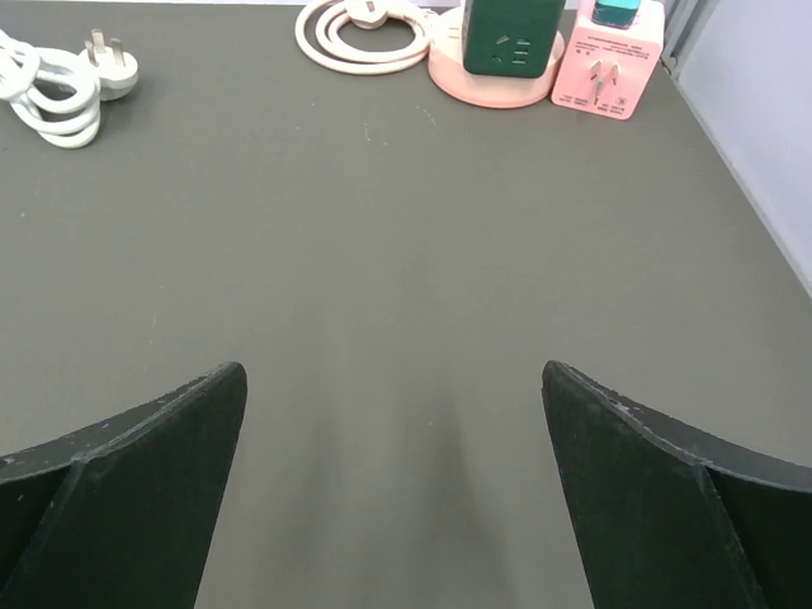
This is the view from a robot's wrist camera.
Prompt: Suppose the planner mirrors the frame horizontally. Which side, right or left, holds the loose plug at (57, 89)?
Response: right

Prompt: If the pink adapter at (609, 74) tows the loose plug at (57, 89) behind it, which way is the pair heading in the image, left or right?
Response: right

Prompt: If this photo were cut into a left photo and a right photo, which one, left or right, would the pink adapter at (609, 74) mostly fit into?
Response: right

